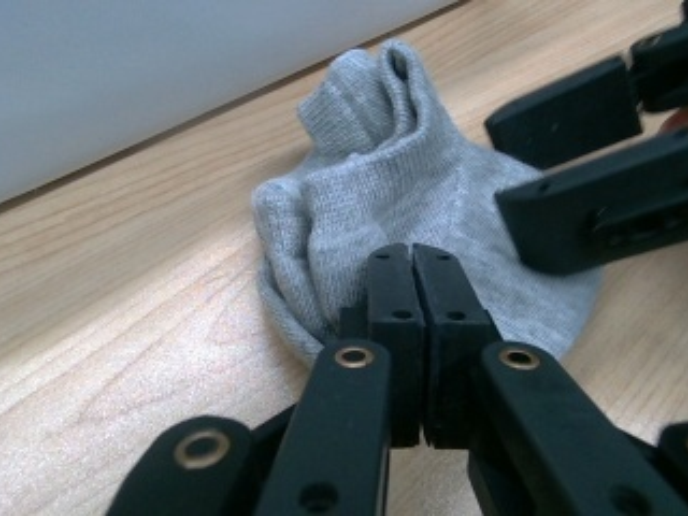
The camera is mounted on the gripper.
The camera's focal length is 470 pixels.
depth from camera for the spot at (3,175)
4.8 inches

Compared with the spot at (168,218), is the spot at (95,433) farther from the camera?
no

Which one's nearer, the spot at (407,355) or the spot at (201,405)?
the spot at (407,355)

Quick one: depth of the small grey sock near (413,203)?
4.3 inches

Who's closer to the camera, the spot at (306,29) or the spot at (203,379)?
the spot at (203,379)

